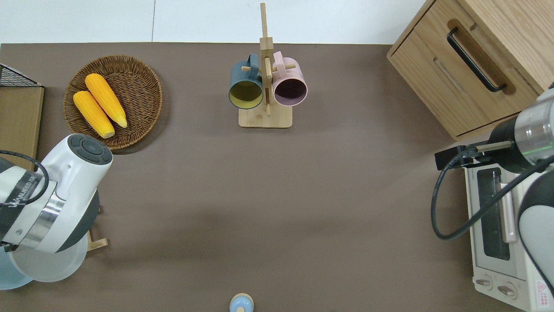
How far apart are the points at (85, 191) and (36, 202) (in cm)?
6.0
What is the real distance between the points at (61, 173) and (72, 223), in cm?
7.8
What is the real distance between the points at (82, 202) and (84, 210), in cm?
1.2
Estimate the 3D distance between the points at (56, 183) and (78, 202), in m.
0.040
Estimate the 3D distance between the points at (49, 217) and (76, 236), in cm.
4.7
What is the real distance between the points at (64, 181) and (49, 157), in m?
0.060
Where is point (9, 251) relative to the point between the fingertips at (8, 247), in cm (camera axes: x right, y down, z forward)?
0.9, 0.6, -0.6
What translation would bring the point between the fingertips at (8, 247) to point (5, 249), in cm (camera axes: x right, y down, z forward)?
0.7, -0.1, -1.4
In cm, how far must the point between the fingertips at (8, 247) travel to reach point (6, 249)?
1.6
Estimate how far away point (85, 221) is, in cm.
43.9
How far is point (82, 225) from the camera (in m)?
0.435
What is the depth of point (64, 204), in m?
0.420
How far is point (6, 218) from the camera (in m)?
0.378
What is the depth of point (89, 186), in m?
0.454
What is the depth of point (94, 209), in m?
0.461
